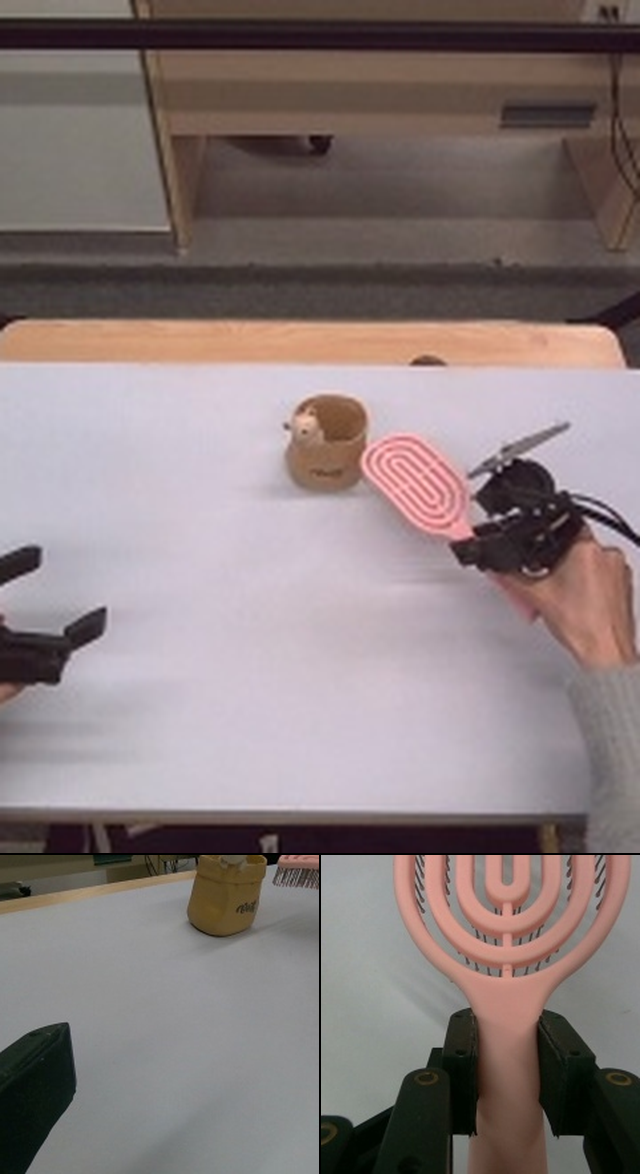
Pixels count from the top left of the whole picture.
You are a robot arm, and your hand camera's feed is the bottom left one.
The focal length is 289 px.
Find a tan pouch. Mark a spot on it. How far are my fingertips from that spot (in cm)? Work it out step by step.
Where the fingertips would meet: at (210, 1031), depth: about 11.2 cm
Tan pouch: at (226, 894), depth: about 29.9 cm
Forward = object depth - fingertip depth = 29.9 - 11.2 = 18.7 cm
Right of the fingertips: about 3.5 cm
Down from the fingertips: about -13.2 cm
Distance = sqrt(forward^2 + right^2 + down^2) = sqrt(18.7^2 + 3.5^2 + (-13.2)^2) = 23.2 cm
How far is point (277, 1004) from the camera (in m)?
0.246
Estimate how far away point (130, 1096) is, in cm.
16.7
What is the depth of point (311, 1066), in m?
0.195
